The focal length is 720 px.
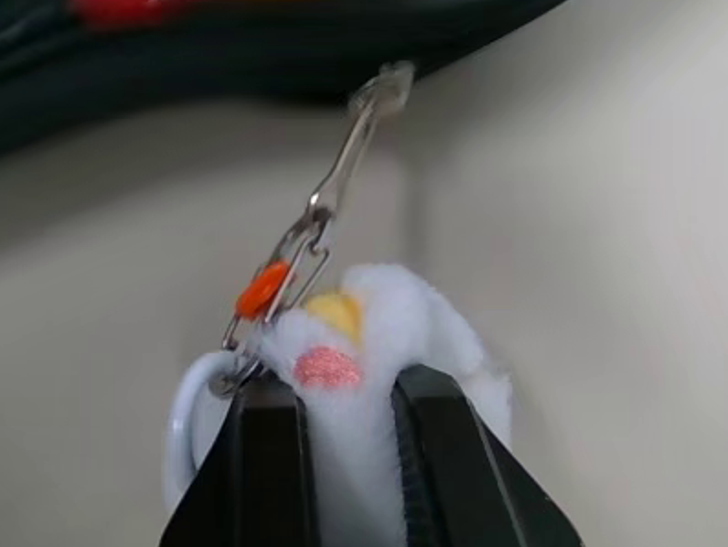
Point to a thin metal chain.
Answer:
(324, 216)

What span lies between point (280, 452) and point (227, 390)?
25 mm

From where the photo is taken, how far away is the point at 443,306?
10.2 cm

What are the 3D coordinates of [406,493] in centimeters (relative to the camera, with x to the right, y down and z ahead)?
(0.4, 2.3, 7.4)

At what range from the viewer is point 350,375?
8.1cm

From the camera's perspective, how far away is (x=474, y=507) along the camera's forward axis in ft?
0.22

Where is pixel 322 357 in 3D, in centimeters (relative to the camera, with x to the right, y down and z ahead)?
(-0.5, 1.0, 8.3)

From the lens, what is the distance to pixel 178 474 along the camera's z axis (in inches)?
3.67

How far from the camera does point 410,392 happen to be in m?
0.08

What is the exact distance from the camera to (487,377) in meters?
0.10

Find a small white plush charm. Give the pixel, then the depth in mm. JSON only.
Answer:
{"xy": [397, 324], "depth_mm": 87}

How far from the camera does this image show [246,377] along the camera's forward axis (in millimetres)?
90

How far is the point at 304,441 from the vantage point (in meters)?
0.07
